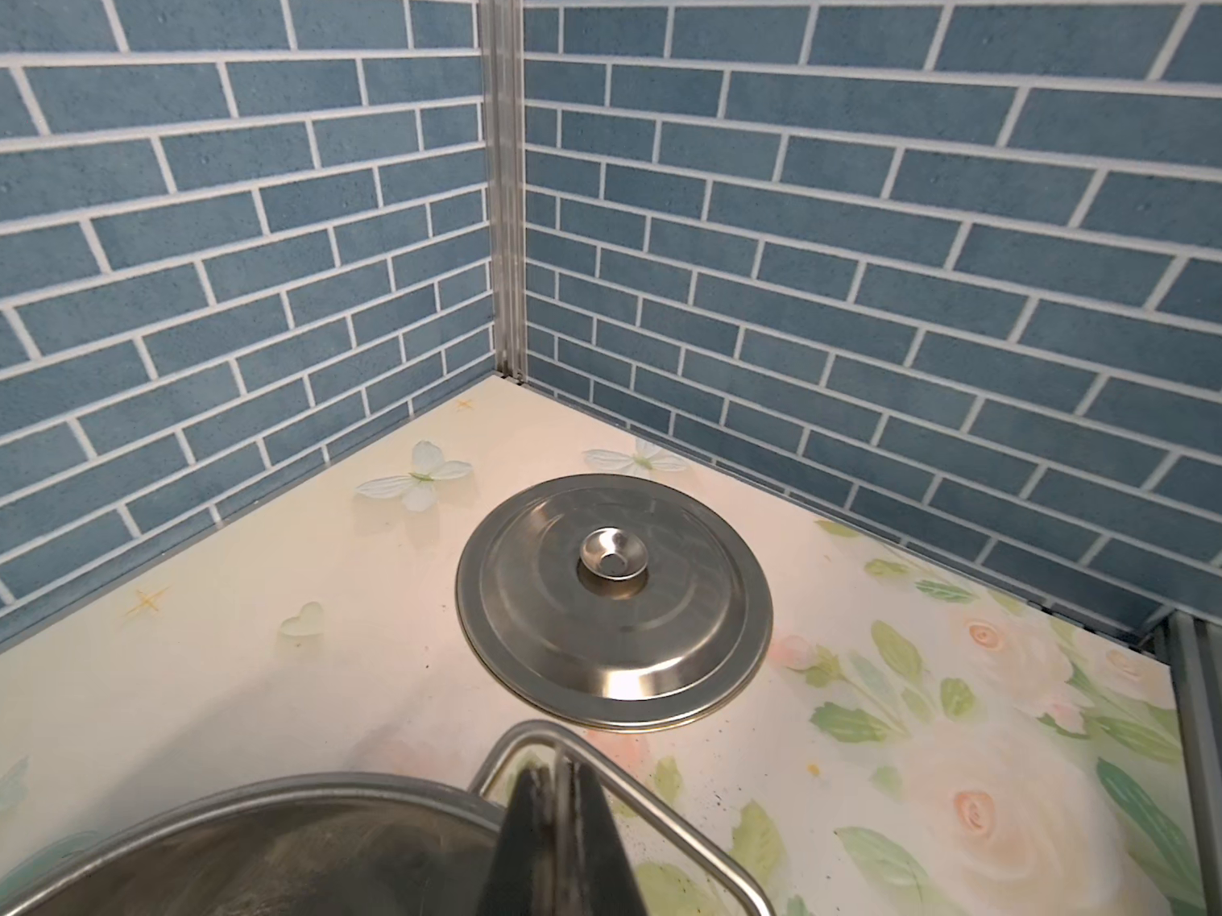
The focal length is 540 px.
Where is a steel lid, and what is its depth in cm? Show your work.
Pixel: (614, 605)
Edges: (457, 602), (770, 602)
Size in pixels = 770 − 457 = 313 px
Actual size ≈ 25.5 cm
Depth = focal length × actual size / size in pixels = 540 × 25.5 / 313 = 44.0 cm
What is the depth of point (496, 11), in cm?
53.3
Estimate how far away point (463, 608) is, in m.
0.433
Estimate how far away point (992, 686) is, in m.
0.399
